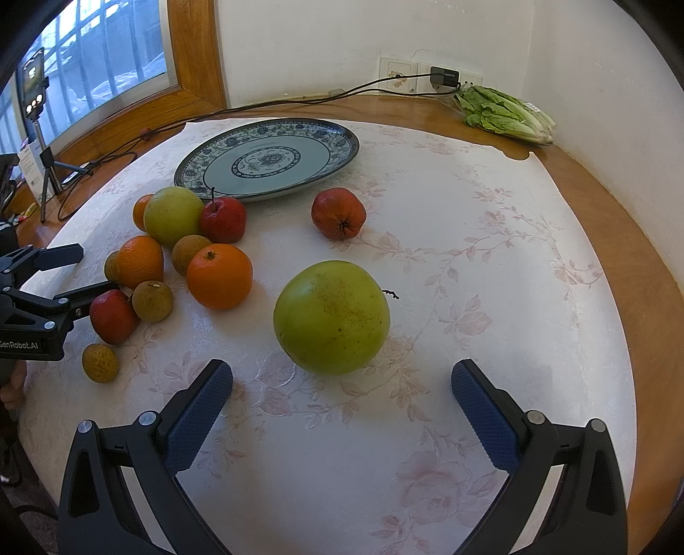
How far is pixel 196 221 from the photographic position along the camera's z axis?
0.145m

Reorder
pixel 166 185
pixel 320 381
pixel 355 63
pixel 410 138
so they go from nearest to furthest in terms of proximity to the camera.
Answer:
pixel 320 381
pixel 166 185
pixel 410 138
pixel 355 63

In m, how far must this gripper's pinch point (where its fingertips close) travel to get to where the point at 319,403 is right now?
0.031

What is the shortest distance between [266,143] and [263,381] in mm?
250

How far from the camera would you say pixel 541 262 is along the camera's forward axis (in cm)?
15.3

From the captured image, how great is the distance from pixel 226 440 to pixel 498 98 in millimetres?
578

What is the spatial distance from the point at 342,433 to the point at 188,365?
0.265 ft

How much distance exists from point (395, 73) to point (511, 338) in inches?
22.65

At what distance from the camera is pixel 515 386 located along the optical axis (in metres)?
0.104

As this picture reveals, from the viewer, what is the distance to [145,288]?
0.114 meters

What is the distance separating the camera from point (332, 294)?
9.2cm

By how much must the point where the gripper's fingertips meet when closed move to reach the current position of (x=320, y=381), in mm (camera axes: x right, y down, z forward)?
(-11, 6, -18)

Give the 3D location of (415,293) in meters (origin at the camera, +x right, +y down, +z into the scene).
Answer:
(0.038, 0.004, 0.139)

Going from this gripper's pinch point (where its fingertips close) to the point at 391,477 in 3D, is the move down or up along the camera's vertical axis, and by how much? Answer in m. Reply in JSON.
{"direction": "down", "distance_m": 0.041}

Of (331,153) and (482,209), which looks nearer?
(482,209)

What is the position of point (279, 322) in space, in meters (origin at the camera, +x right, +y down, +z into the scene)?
(-0.024, 0.014, 0.096)

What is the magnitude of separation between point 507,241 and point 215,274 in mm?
189

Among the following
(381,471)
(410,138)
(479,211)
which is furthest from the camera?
(410,138)

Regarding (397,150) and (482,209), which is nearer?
(482,209)

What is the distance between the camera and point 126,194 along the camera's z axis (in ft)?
0.713

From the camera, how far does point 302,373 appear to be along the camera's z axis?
0.113m

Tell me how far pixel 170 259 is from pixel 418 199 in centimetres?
18.9

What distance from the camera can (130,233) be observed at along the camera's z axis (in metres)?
0.173

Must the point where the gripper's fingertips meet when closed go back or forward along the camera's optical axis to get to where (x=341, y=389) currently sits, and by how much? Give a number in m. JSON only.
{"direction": "back", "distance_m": 0.020}

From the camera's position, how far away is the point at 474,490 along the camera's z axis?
3.07 inches

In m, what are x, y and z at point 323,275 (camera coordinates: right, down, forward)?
(-0.007, -0.004, 0.096)

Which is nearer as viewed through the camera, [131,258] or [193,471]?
[193,471]
